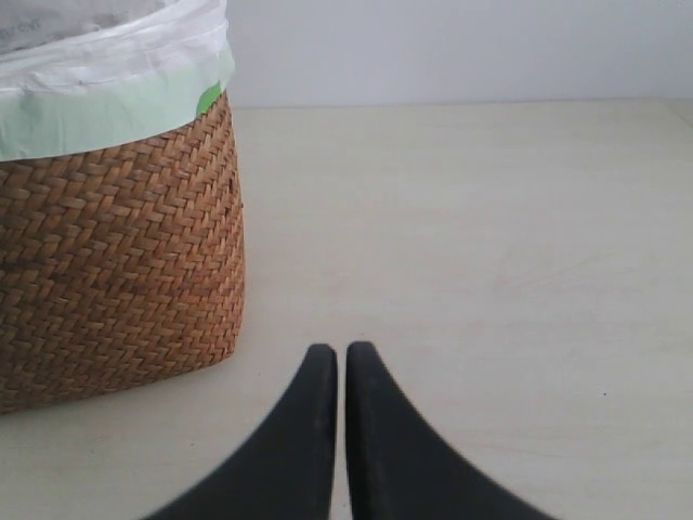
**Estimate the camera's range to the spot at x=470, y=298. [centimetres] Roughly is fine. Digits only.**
38

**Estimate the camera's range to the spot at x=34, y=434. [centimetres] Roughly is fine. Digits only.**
30

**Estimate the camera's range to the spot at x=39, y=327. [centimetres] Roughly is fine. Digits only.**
26

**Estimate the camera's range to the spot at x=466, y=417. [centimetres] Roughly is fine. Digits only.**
30

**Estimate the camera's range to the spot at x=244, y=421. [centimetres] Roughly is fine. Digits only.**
30

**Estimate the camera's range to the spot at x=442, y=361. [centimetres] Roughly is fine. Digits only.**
33

